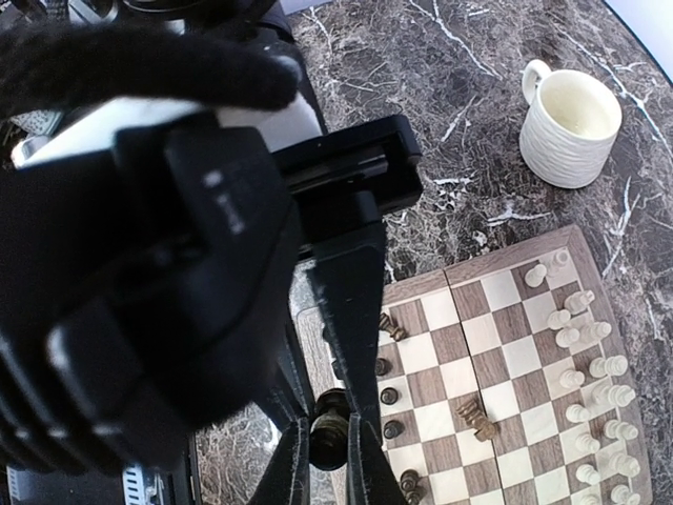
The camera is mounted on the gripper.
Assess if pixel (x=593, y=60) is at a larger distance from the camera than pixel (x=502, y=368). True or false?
true

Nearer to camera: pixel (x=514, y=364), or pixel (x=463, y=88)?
It looks like pixel (x=514, y=364) is nearer.

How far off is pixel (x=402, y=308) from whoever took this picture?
The depth is 0.311 meters.

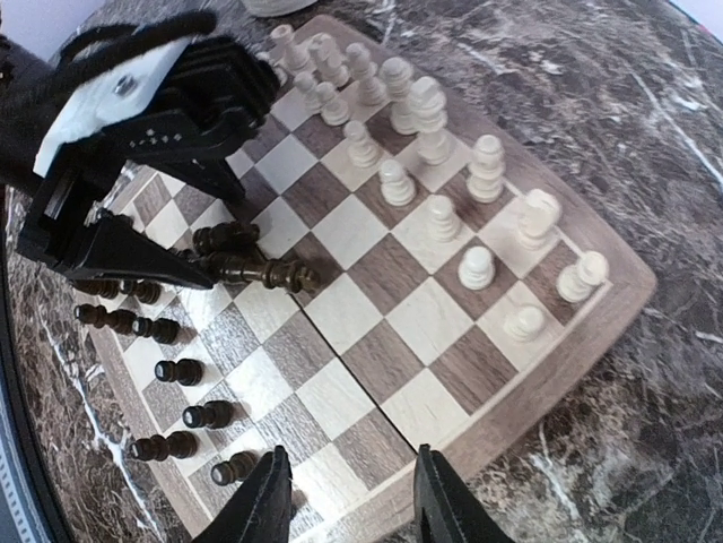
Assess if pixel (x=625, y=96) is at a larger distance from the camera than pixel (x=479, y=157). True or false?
true

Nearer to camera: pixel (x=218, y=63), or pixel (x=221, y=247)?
It looks like pixel (x=218, y=63) is nearer.

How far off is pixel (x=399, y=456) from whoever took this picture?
The depth is 0.164 meters.

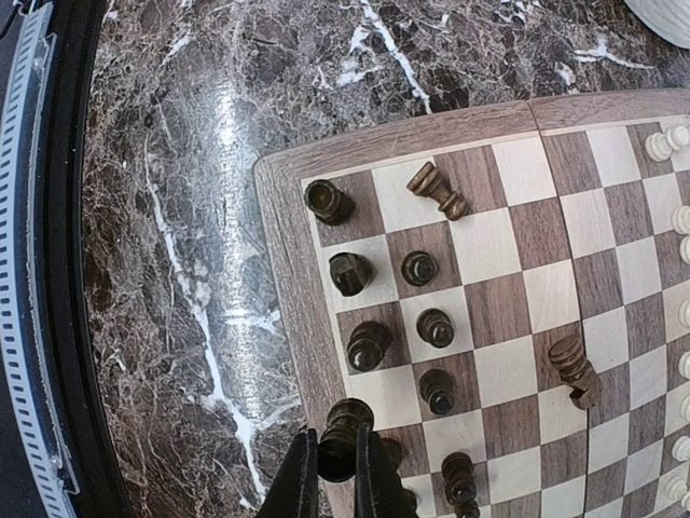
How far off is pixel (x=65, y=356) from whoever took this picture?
The depth is 0.218 meters.

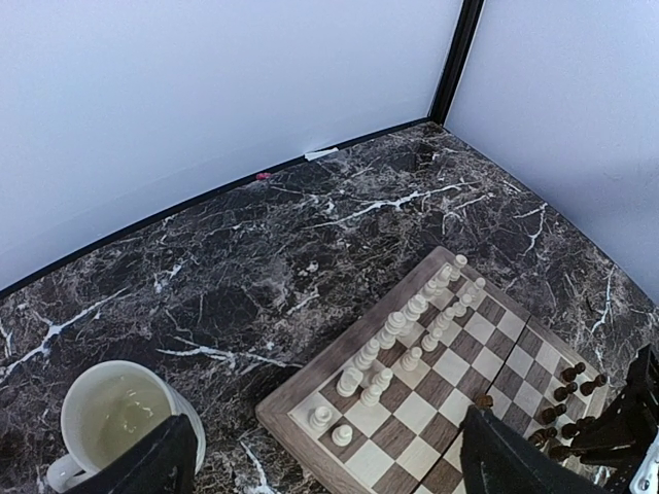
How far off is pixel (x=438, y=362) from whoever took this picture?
The depth is 0.314 meters.

